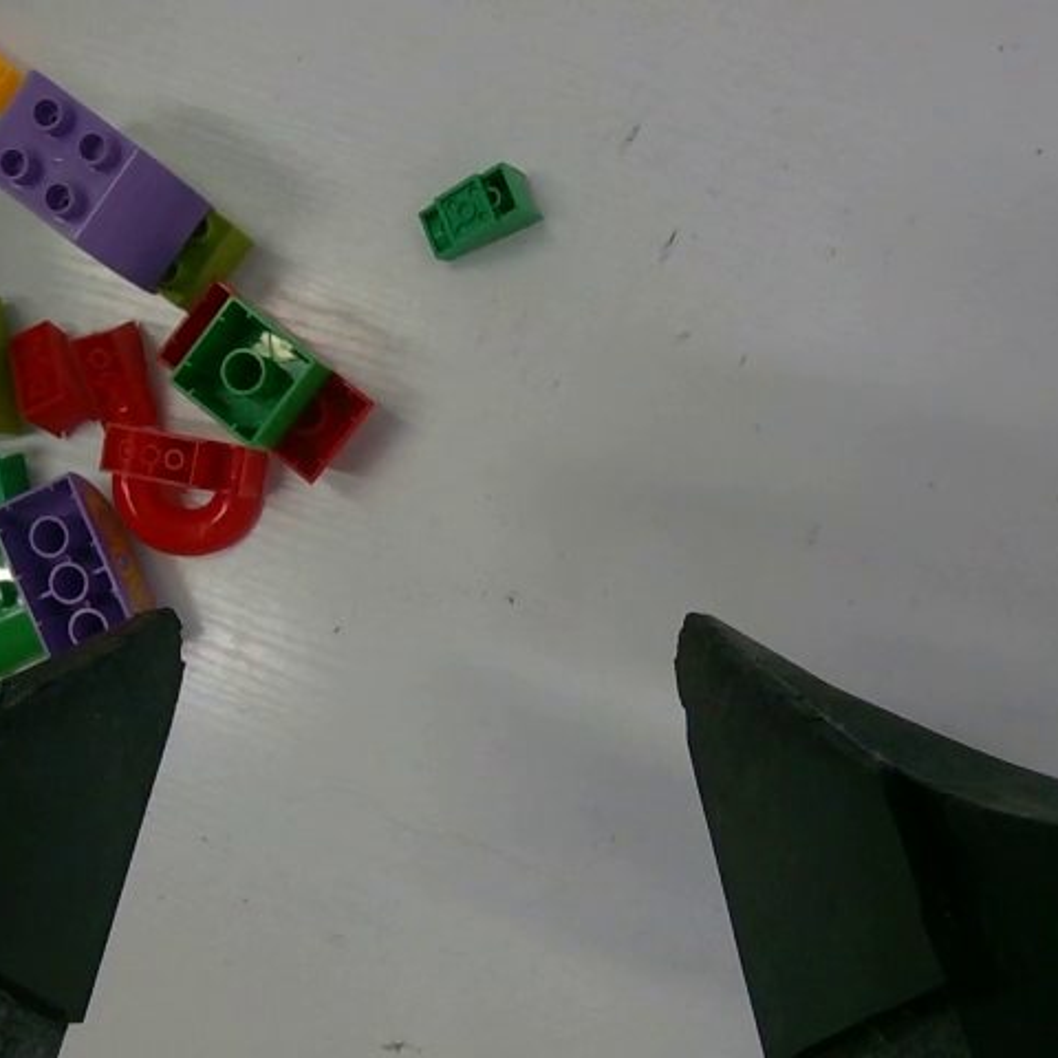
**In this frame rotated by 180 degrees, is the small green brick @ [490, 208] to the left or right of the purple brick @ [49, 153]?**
left

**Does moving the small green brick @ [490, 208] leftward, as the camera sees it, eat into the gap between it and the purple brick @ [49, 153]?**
yes

